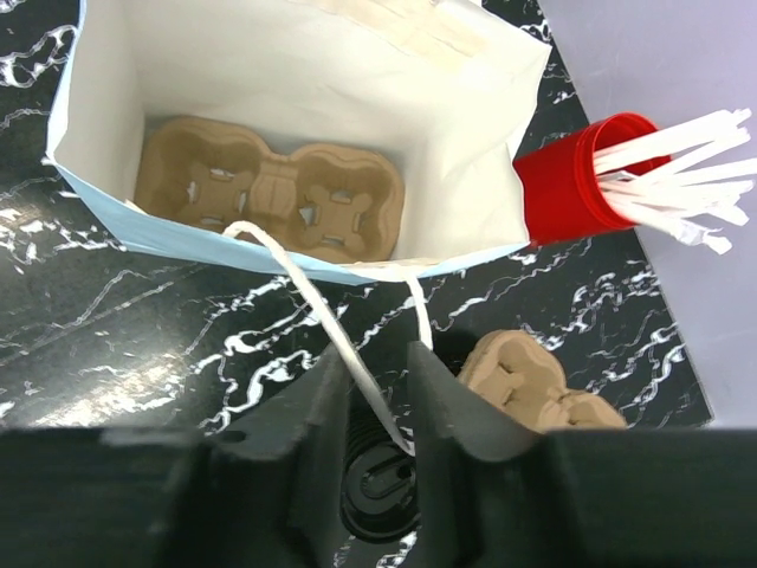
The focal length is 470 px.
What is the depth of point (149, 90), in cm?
33.8
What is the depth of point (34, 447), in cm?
3.4
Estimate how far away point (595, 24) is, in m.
0.541
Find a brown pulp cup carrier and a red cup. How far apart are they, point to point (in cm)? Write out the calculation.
Brown pulp cup carrier: at (329, 200), depth: about 42.8 cm
Red cup: at (565, 206), depth: about 43.9 cm
Difference across the image: about 22.4 cm
Depth difference = 43.9 - 42.8 = 1.1 cm
Total distance = sqrt(difference across the image^2 + depth difference^2) = sqrt(22.4^2 + 1.1^2) = 22.4 cm
